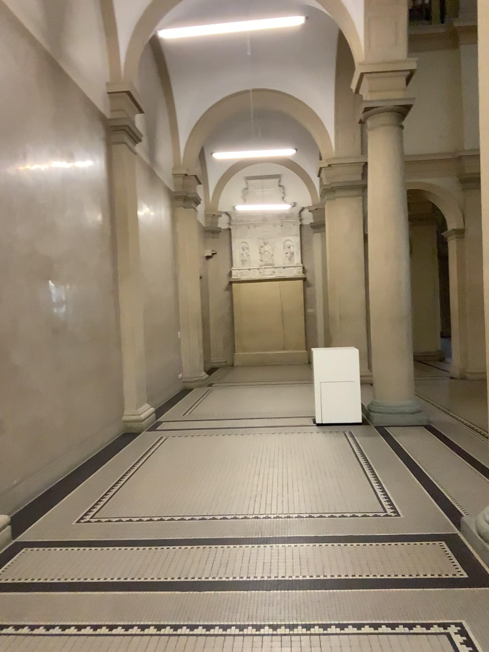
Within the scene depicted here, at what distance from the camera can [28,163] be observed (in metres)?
4.78

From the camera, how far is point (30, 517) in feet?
13.5

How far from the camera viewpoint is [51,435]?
489cm

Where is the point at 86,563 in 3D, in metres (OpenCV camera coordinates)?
(-0.98, 1.48, 3.37)

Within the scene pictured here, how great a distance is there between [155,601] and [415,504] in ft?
6.88

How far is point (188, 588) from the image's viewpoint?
2.99 m

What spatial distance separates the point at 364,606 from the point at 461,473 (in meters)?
2.26

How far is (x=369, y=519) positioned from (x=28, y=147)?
415cm

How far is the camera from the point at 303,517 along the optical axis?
155 inches

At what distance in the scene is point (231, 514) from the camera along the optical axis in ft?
13.3

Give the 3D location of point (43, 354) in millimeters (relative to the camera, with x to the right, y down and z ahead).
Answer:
(-1822, 270, 4898)

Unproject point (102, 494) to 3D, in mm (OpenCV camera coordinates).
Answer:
(-1211, 1433, 4582)

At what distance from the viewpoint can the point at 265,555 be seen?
3.35 meters

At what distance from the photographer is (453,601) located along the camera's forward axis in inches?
108

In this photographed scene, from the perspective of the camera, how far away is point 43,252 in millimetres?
4945
